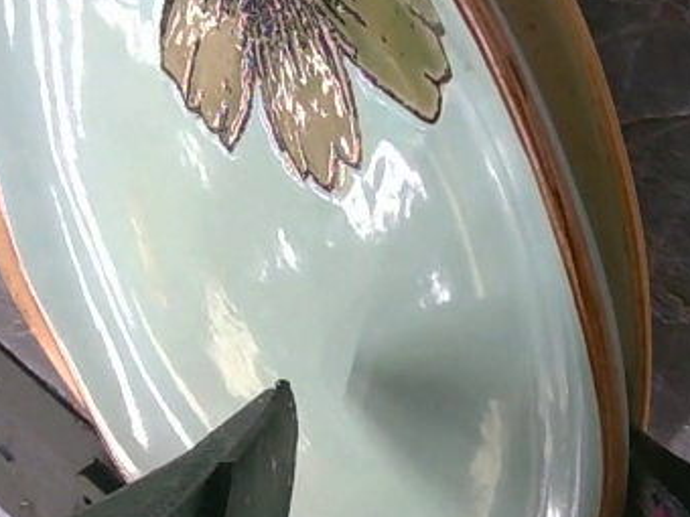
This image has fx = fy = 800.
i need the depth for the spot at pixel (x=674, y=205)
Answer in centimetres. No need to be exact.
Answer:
14
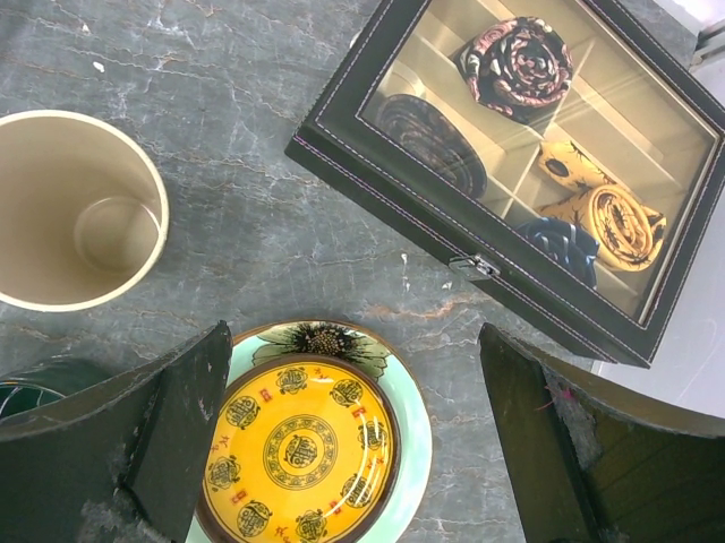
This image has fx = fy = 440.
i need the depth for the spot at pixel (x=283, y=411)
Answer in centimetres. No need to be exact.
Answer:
32
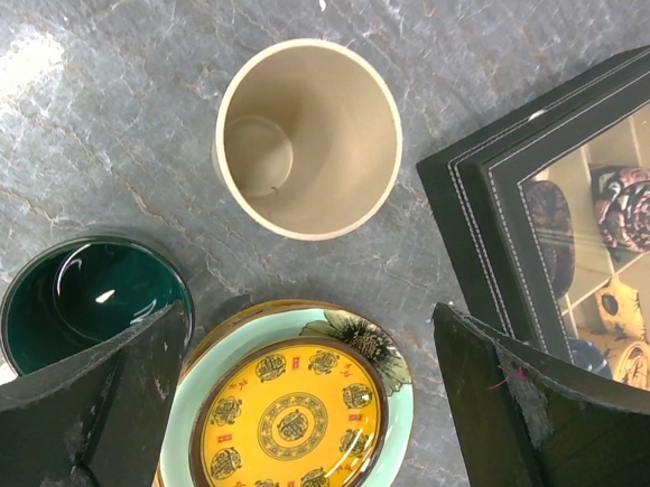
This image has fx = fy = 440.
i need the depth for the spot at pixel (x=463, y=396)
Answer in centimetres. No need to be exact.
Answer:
12
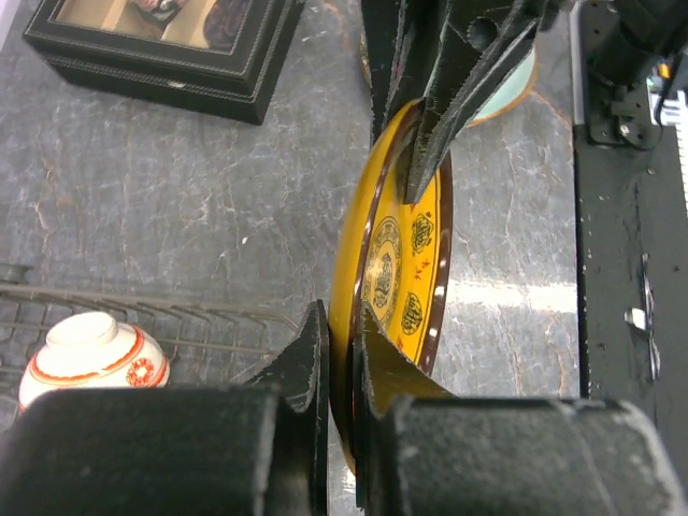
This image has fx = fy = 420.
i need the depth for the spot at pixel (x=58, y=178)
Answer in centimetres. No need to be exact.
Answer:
47
